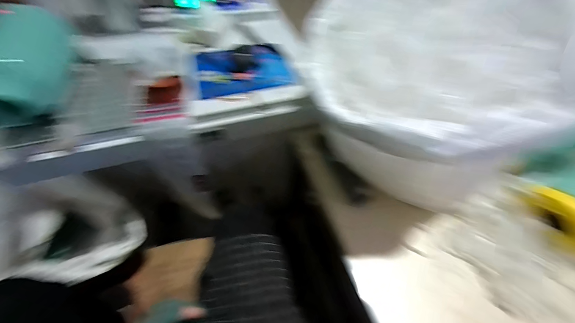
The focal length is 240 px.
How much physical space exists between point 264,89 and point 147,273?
723 mm

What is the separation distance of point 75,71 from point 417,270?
2.839ft

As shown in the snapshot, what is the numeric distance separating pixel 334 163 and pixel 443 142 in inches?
12.06

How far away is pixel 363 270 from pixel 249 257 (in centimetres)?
26.3

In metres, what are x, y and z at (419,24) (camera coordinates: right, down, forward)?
(0.178, -0.184, 0.324)

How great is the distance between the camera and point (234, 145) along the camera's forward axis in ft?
2.24

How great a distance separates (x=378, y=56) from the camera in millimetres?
331

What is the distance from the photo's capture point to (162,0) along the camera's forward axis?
2.383ft

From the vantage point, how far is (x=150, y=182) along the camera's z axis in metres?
0.75

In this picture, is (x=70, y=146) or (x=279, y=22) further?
(x=279, y=22)

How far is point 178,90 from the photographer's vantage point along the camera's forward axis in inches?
22.12

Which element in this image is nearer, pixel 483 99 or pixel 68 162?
pixel 483 99

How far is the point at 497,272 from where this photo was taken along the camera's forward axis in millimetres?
453

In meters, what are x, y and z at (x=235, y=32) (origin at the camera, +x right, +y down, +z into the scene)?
(-0.161, -0.397, 0.742)

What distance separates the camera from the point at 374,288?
51.8 cm

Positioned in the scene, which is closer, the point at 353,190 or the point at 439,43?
the point at 439,43

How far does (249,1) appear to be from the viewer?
79.5cm

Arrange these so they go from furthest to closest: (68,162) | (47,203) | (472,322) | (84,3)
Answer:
(84,3) → (47,203) → (68,162) → (472,322)

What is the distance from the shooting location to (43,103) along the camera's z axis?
1.487ft

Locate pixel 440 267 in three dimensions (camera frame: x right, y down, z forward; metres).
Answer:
(0.315, 0.218, 0.497)

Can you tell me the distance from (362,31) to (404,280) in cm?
49.4

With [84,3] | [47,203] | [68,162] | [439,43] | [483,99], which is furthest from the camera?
[84,3]

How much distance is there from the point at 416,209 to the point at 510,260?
0.17m
